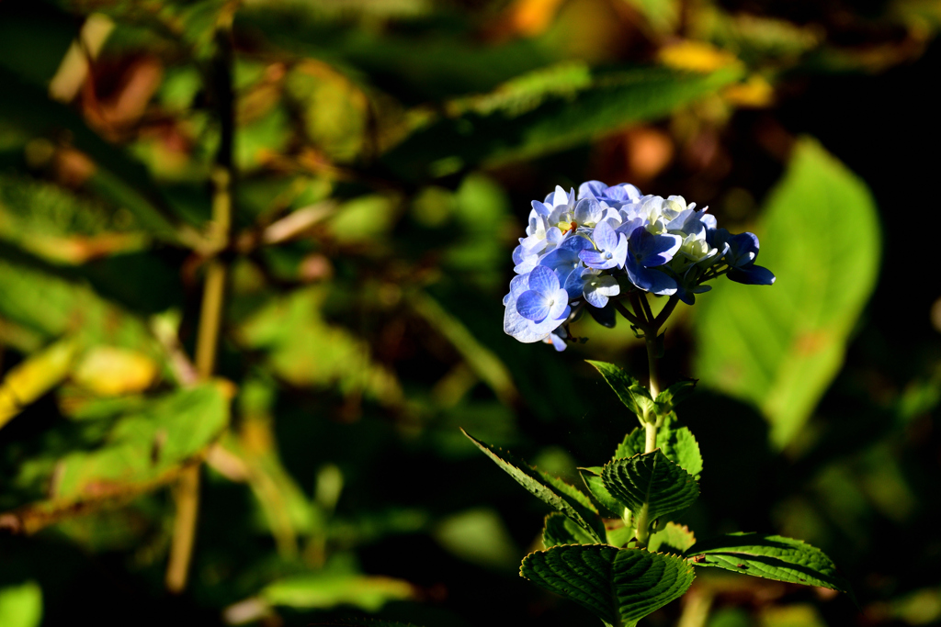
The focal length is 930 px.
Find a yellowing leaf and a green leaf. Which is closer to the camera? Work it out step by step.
Yellowing leaf: pixel (115, 371), depth ~ 57.9 cm
Green leaf: pixel (547, 117), depth ~ 52.0 cm
Depths: 52.0 < 57.9
Closer: green leaf
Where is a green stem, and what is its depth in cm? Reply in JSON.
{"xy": [208, 298], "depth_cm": 53.5}
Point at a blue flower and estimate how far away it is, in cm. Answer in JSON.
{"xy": [526, 323], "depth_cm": 32.9}
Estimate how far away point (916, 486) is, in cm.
75.7
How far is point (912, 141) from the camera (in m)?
0.761
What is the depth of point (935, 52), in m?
0.730
